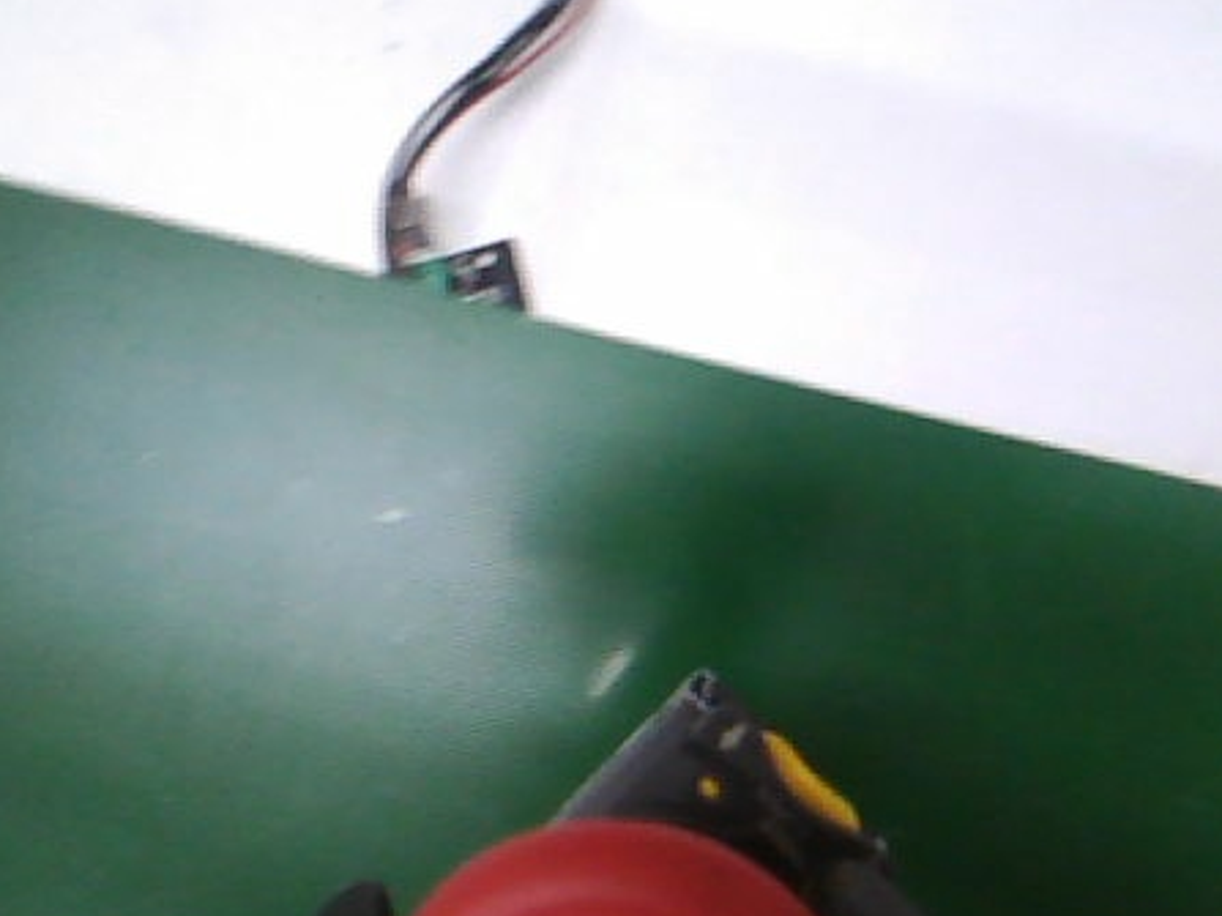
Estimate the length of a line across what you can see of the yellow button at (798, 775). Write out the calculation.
Actual span ≈ 1.1 cm
Edge pixels: (766, 743), (853, 830)
Apparent span = √((853 − 766)² + (830 − 743)²) = 123 px
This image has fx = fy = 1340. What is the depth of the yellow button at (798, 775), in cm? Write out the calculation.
Depth = focal length × actual span ÷ apparent span = 1340 × 1.1 ÷ 123 = 12.0 cm
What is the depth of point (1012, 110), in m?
0.282
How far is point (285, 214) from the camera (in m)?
0.284
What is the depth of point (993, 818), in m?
0.223
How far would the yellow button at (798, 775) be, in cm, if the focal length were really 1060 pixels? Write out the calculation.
Depth = focal length × actual span ÷ apparent span = 1060 × 1.1 ÷ 123 = 9.5 cm
